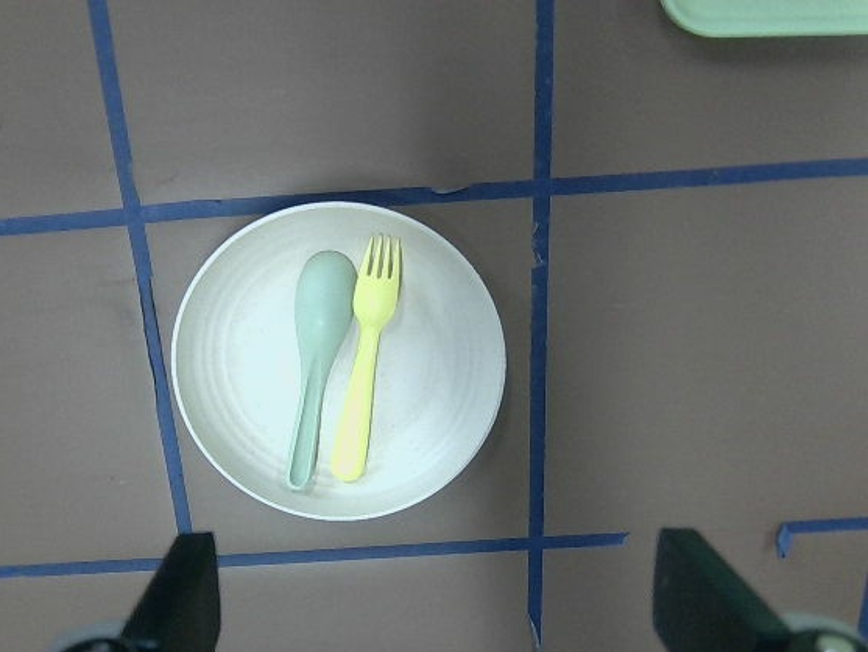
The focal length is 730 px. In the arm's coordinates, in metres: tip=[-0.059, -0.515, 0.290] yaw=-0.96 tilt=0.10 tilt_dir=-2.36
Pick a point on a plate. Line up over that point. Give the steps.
Plate: pixel (237, 376)
Spot straight below the gripper: (402, 289)
Gap right in the image ≈ -0.105 m
Gap up in the image ≈ -0.054 m
Image right, in the arm's axes = (cos(yaw), sin(yaw)) = (cos(-0.96), sin(-0.96)) = (0.574, -0.819)
Image up, in the arm's axes = (-sin(yaw), cos(yaw)) = (0.819, 0.574)
Move = gap right · image right + gap up · image up = -0.105 · (0.574, -0.819) + (-0.054) · (0.819, 0.574) = (-0.104, 0.055) m
New position = tip + move = (-0.059, -0.515) + (-0.104, 0.055) = (-0.163, -0.460) m
Length of the move = √((-0.104)² + 0.055²) = 0.118 m
Lined up before the move (within 0.02 m)? 0.118 ≥ 0.02, so no
